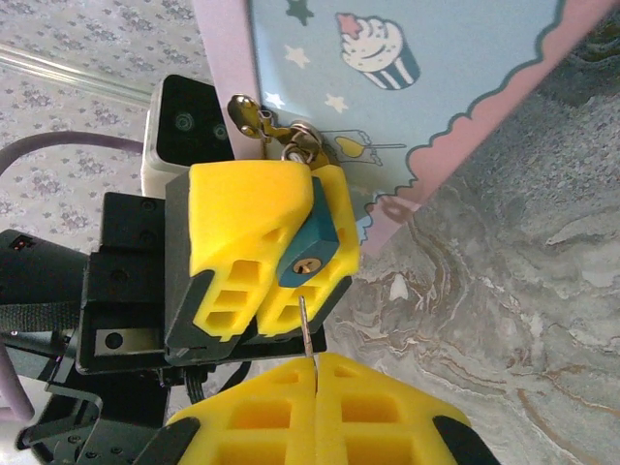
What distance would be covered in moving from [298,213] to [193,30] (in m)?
0.670

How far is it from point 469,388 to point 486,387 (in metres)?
0.011

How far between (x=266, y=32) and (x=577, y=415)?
15.2 cm

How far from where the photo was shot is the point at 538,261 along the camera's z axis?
154 mm

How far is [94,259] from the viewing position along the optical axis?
0.131 metres

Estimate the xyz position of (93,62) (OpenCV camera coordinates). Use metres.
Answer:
(-0.436, -0.338, 0.747)

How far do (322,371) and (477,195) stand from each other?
149 millimetres

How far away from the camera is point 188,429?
61 millimetres

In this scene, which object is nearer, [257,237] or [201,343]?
[257,237]

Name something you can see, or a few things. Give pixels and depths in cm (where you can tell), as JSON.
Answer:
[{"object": "shackle", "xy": [298, 144], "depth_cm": 10.8}, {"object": "key", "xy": [304, 325]}, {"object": "pastel tin", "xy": [436, 87]}, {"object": "padlock", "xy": [319, 237], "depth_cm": 9.0}, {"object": "keyhole", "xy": [308, 264], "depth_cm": 9.9}, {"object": "marbled worktop", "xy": [504, 321], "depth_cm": 16.3}]

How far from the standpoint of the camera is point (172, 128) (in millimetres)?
154

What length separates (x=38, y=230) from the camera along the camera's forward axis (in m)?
0.701

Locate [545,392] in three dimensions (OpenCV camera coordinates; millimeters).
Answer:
(87, 60, 139)

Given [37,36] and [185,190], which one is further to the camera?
[37,36]

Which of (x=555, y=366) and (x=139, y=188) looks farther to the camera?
(x=139, y=188)

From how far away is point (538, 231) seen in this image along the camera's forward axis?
0.513 feet

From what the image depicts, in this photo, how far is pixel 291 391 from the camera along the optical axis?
0.073 meters

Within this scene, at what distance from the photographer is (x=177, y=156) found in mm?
153
